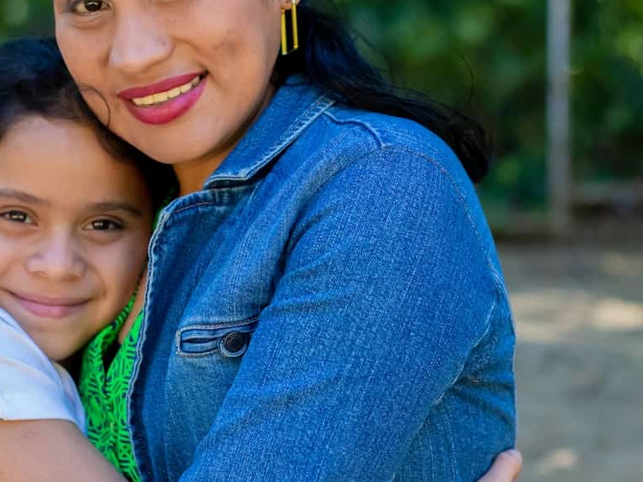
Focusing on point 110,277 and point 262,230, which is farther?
point 110,277

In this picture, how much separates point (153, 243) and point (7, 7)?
5.08m

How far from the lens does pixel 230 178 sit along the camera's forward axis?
1599mm

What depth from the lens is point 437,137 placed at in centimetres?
156

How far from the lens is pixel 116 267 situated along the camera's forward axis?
187 cm

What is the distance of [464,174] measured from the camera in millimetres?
1510

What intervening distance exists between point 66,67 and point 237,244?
0.50 m

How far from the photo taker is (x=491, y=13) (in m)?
6.73

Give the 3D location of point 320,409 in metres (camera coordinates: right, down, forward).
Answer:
(0.00, 0.17, 1.34)

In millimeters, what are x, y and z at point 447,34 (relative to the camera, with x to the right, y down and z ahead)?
(627, -1029, 6639)

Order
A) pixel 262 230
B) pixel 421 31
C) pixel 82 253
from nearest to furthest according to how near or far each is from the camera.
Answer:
pixel 262 230
pixel 82 253
pixel 421 31

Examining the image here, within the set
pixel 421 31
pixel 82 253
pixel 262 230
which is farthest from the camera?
pixel 421 31

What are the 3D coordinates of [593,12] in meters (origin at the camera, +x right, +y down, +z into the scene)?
(1.43, -1.20, 6.98)

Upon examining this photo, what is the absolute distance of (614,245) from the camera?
7052mm

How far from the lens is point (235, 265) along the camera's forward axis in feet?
4.90

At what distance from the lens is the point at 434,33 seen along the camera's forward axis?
21.6ft

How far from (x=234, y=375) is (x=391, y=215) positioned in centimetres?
27

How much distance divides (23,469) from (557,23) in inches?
213

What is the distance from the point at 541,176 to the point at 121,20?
5.42 m

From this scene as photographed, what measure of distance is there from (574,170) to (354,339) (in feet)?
19.4

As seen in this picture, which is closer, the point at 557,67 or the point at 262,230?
the point at 262,230

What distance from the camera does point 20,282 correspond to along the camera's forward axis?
183cm

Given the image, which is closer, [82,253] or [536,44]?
[82,253]
